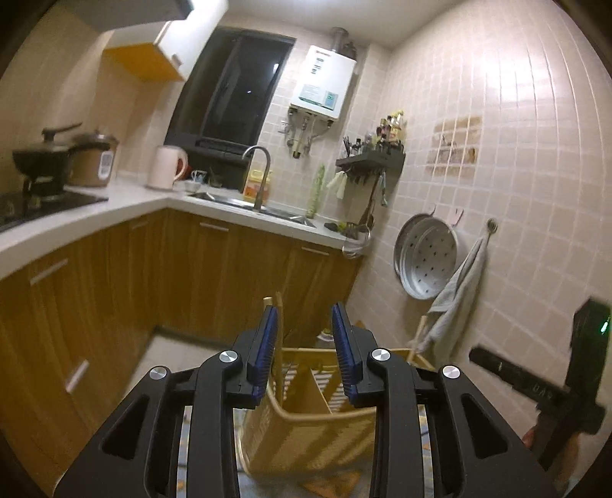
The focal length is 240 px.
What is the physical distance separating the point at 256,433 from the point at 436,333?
1.741 feet

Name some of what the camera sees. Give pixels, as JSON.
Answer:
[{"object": "tiled wall", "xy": [536, 126]}]

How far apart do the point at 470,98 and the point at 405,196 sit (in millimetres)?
540

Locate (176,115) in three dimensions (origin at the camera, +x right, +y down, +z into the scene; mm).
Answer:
(-981, -1043, 1346)

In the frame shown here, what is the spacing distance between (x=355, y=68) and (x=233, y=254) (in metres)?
1.61

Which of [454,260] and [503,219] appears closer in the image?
[503,219]

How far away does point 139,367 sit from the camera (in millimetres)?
860

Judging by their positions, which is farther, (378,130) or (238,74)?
(238,74)

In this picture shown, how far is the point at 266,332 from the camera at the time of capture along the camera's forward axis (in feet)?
0.31

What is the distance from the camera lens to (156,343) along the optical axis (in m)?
1.06

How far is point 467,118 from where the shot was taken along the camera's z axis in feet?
1.98

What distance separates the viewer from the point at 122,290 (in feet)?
2.24

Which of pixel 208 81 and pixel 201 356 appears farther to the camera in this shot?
pixel 208 81

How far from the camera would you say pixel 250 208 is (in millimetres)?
1336

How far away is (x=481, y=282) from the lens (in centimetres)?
51.2

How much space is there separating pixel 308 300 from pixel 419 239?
0.69 meters

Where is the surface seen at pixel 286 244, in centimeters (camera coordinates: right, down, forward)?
(-9.6, -4.4, 113.5)

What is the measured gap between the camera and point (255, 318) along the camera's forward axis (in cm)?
123.5
